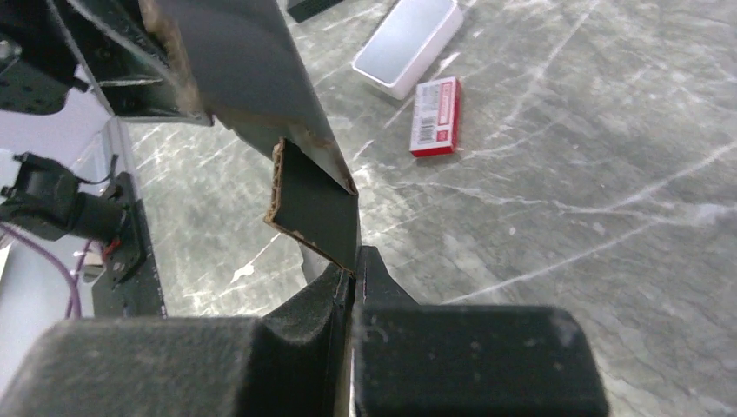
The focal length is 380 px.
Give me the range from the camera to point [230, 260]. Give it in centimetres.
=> 41.7 cm
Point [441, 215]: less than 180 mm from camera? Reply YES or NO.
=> NO
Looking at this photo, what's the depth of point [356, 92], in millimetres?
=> 405 mm
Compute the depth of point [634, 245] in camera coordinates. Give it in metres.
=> 0.232 m
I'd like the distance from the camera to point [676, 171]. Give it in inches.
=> 9.2 in
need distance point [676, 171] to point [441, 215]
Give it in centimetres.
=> 15.5 cm
